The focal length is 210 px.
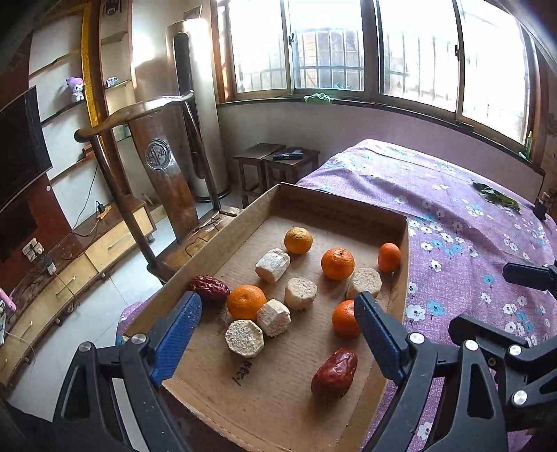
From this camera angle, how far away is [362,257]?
250mm

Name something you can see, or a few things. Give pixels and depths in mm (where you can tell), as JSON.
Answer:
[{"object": "low TV cabinet", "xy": [70, 264]}, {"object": "wooden chair", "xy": [163, 167], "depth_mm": 601}, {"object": "shallow cardboard tray", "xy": [348, 205], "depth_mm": 292}]

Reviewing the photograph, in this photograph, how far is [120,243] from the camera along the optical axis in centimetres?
122.8

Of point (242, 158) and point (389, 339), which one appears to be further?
point (242, 158)

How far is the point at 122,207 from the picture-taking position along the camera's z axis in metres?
0.487

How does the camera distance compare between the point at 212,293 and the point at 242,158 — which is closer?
the point at 212,293

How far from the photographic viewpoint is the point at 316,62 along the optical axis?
1.265 metres

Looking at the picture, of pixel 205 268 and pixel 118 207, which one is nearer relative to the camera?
pixel 205 268

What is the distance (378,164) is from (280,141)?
1.258 m

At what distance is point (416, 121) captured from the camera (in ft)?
3.139

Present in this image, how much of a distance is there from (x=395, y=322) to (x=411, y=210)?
33.7cm

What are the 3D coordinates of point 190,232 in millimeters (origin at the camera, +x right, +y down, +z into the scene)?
(-324, -7, 751)

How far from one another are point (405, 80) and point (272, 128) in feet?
3.654

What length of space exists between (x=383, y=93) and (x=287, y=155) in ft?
2.732

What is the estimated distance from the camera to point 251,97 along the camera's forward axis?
5.308 ft

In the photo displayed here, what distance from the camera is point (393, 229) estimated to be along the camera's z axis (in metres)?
0.271

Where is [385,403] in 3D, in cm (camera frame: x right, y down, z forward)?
(9.2, 14.6, 12.2)

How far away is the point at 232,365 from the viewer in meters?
0.156
